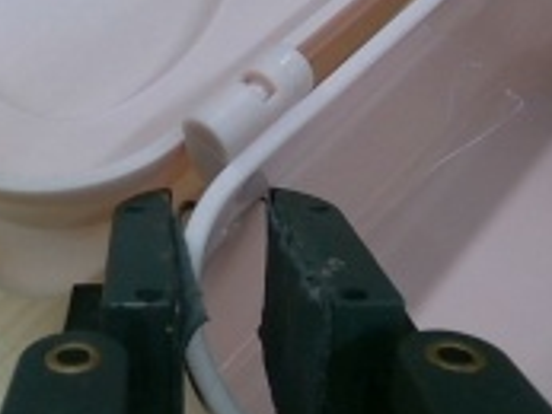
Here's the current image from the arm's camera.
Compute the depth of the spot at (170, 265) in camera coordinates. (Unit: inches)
~3.1 in
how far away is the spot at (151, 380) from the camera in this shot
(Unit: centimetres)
~7.3 cm
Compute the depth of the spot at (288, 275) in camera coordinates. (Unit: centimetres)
~8.6 cm
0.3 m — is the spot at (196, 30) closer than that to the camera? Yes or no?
yes
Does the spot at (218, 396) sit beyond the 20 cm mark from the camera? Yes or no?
no
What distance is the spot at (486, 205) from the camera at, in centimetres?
~25.0 cm
